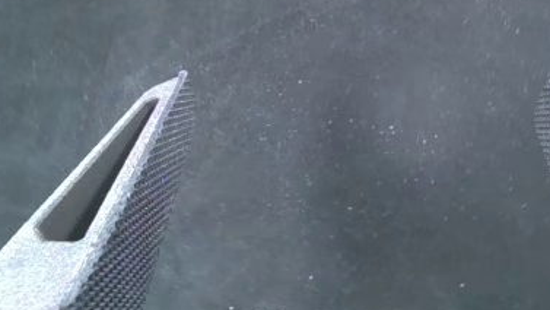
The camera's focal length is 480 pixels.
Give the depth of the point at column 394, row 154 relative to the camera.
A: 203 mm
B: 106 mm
A
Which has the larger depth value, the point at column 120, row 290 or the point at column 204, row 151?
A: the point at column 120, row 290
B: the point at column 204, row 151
B
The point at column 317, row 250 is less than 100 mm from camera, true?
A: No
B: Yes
A
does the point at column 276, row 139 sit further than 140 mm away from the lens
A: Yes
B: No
A
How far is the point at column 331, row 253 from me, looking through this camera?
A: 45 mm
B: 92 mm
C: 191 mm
C
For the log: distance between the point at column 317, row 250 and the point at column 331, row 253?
6 mm.
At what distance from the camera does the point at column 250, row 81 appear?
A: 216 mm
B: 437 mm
A
